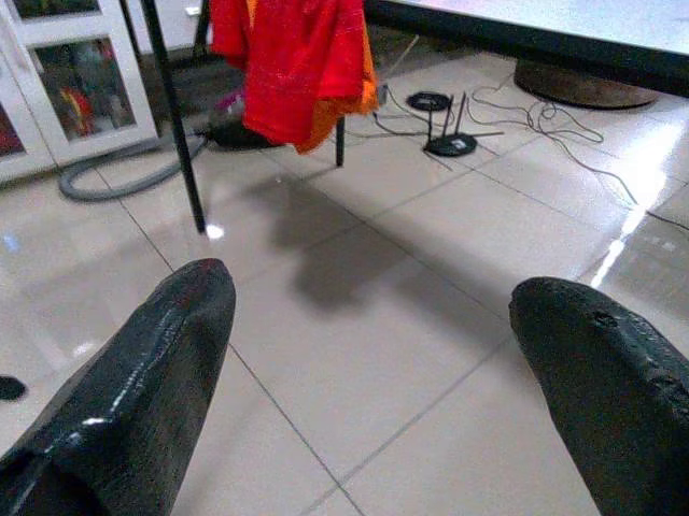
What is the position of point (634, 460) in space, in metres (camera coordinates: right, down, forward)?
(0.045, 0.032, 0.067)

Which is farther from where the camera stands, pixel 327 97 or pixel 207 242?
pixel 207 242

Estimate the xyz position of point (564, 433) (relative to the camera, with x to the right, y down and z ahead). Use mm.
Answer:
(44, 36, 86)

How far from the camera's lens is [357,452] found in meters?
0.775

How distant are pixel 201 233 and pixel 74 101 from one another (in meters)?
0.607

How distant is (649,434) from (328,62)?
49.9 centimetres

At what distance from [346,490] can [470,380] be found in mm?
328

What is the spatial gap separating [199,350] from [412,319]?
93.4 cm

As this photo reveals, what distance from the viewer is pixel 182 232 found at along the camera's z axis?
1.186 metres

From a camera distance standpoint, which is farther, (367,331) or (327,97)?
(367,331)

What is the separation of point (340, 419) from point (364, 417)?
45 millimetres

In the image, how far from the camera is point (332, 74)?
0.496 metres

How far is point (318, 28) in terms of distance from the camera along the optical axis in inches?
18.91

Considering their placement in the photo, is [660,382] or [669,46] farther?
[669,46]

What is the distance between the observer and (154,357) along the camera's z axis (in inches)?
2.55

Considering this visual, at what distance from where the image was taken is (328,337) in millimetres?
943

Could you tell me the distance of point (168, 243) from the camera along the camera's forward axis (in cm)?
115.4

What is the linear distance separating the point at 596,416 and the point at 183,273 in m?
0.082

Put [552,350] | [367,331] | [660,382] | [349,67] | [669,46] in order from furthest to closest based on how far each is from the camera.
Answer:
[367,331]
[349,67]
[669,46]
[552,350]
[660,382]

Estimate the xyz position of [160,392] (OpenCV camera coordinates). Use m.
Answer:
(-0.027, 0.020, 0.064)

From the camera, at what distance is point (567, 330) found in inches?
3.24

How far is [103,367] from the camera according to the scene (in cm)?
6.3

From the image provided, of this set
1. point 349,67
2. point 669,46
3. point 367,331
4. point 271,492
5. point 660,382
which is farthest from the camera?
point 367,331
